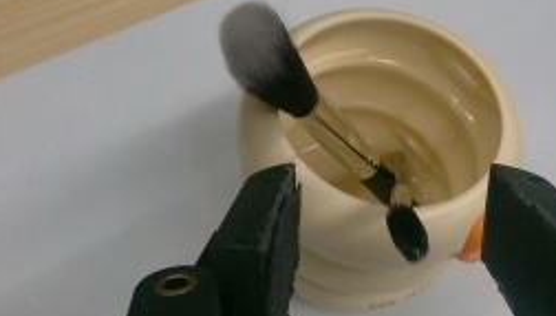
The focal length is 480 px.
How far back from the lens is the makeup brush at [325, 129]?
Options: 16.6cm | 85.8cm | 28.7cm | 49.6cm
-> 16.6cm
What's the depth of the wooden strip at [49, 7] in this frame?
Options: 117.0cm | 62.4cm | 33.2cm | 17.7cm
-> 33.2cm
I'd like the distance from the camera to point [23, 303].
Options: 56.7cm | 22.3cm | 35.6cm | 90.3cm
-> 22.3cm
